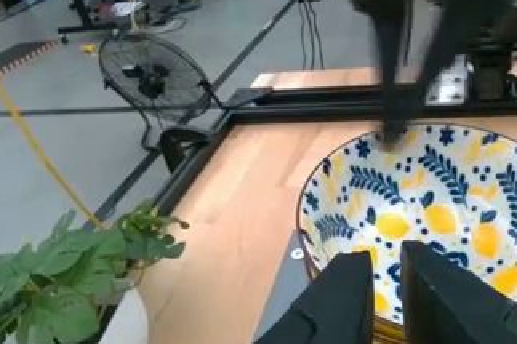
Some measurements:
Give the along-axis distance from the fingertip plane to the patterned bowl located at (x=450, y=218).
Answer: Around 0.132 m.
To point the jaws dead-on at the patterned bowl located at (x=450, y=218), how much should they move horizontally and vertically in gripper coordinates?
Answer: 0.048 m to the right / 0.054 m down.
